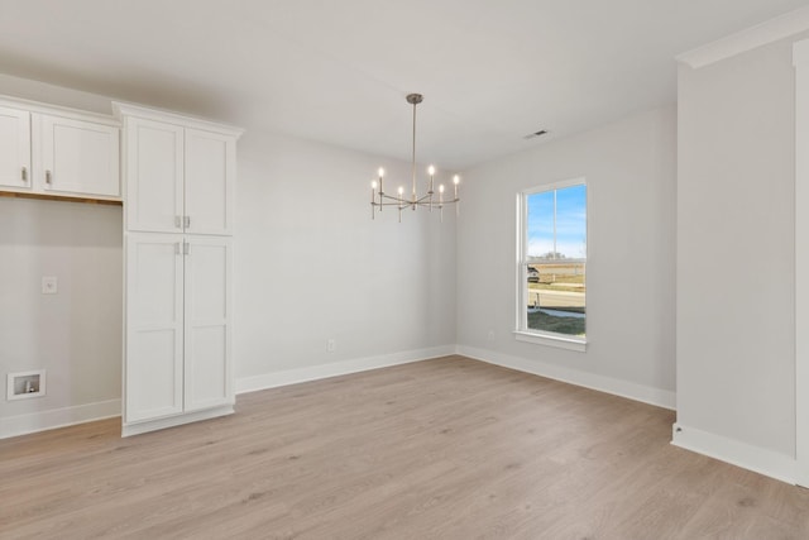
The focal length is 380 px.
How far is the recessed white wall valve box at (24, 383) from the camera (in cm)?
298.6
